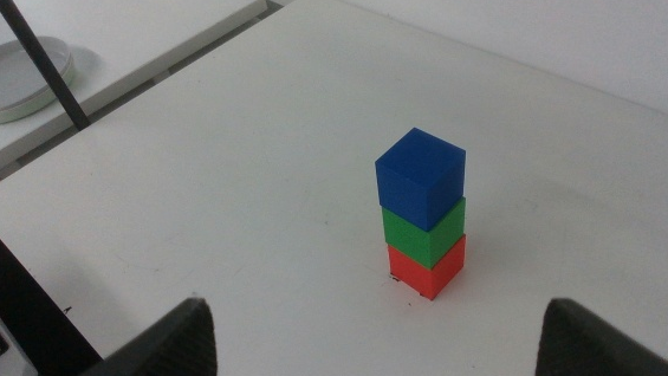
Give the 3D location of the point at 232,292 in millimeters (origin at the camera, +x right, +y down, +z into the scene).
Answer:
(-99, 102, 520)

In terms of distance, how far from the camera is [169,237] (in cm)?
58.2

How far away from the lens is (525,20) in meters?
0.66

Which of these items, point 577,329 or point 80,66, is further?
point 80,66

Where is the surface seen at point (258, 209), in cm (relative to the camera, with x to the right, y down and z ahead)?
(-8.4, 2.4, 59.0)

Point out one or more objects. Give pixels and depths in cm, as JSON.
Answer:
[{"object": "round pale dish", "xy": [18, 80], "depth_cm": 81.5}]

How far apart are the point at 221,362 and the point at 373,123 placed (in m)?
0.34

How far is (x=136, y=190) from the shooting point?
2.091 feet

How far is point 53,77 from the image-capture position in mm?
662

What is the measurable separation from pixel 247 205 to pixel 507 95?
13.93 inches

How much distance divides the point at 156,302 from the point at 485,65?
51.0 centimetres

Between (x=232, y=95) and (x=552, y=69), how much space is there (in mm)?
422

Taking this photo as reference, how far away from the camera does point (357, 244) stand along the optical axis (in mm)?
540

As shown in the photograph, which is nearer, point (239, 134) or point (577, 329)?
point (577, 329)

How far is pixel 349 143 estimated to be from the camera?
2.127 ft

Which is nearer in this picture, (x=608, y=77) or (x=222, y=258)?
(x=222, y=258)

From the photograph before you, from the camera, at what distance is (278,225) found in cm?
57.1

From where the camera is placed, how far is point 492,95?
26.83 inches
